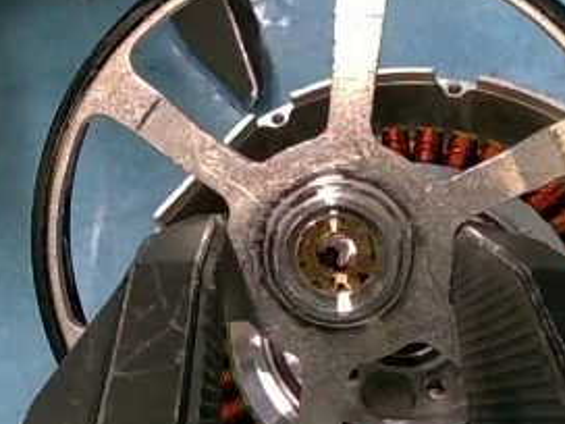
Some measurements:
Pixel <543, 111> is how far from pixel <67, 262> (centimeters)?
roughly 7.3 centimeters

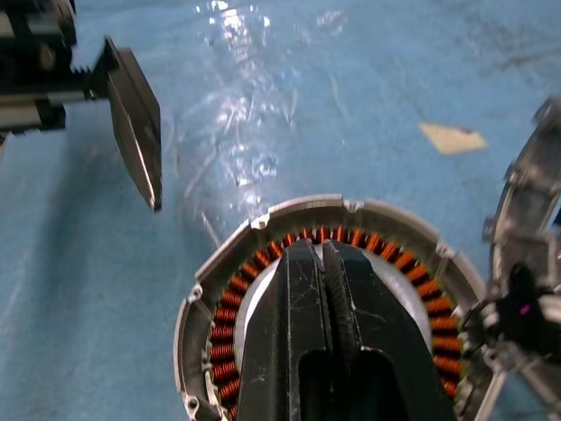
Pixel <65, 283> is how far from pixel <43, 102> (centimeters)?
roughly 8.4 centimeters

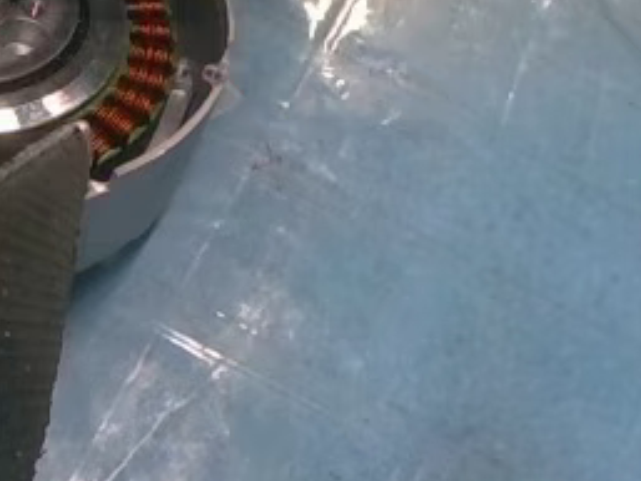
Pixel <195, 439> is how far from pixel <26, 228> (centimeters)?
roughly 7.7 centimeters

